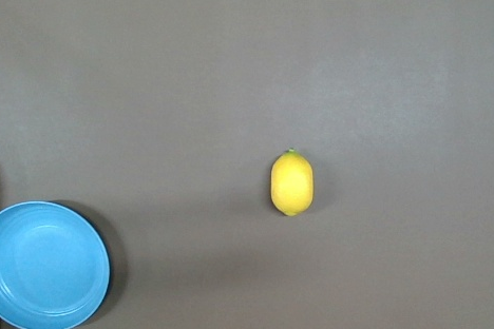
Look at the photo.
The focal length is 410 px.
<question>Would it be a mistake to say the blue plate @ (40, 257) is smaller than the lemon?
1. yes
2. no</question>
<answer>1.</answer>
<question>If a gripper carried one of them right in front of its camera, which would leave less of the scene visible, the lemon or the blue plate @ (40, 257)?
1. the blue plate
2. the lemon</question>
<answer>1.</answer>
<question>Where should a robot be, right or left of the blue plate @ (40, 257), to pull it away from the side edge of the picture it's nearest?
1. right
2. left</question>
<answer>1.</answer>
